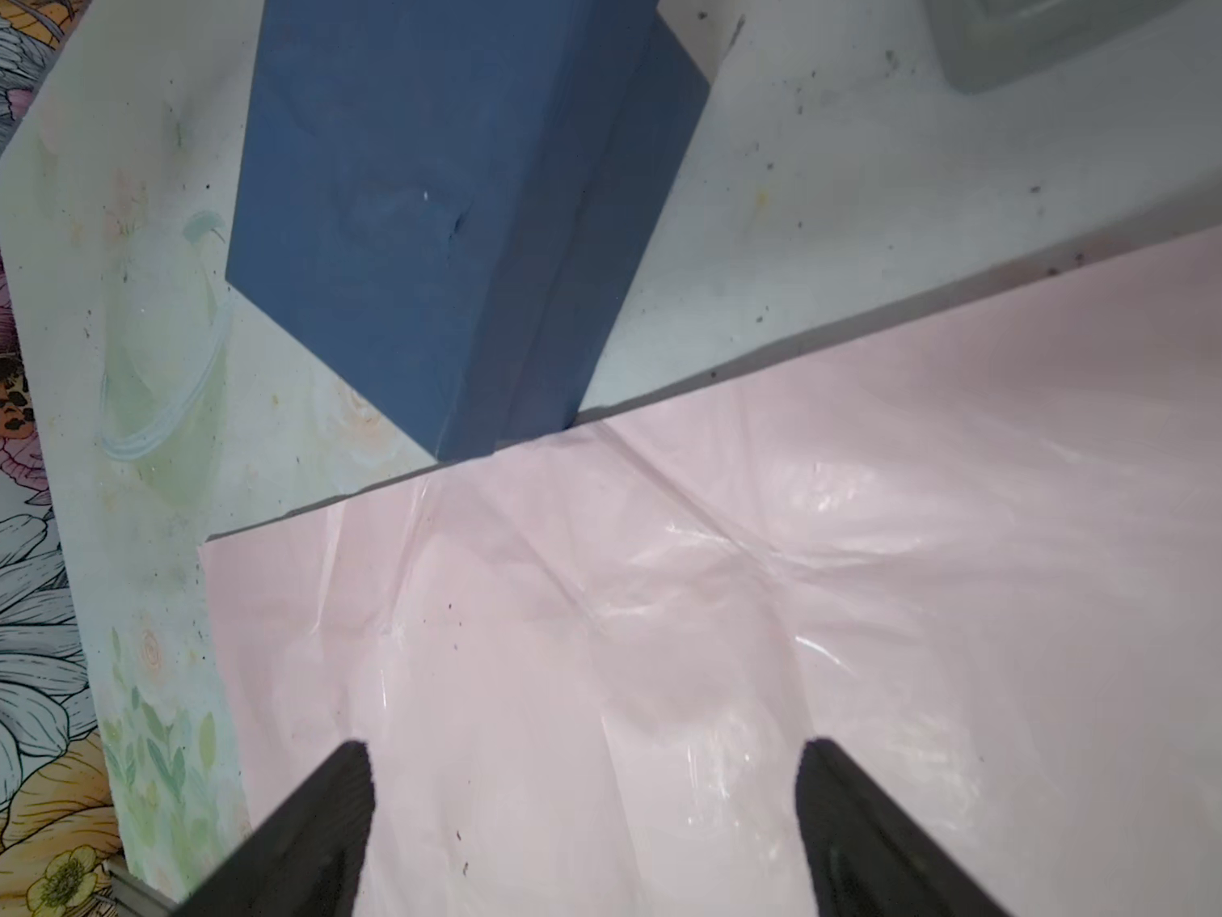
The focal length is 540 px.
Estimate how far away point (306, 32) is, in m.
0.17
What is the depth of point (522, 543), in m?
0.24
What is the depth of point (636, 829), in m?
0.23
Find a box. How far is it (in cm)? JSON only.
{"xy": [428, 183], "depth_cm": 15.5}
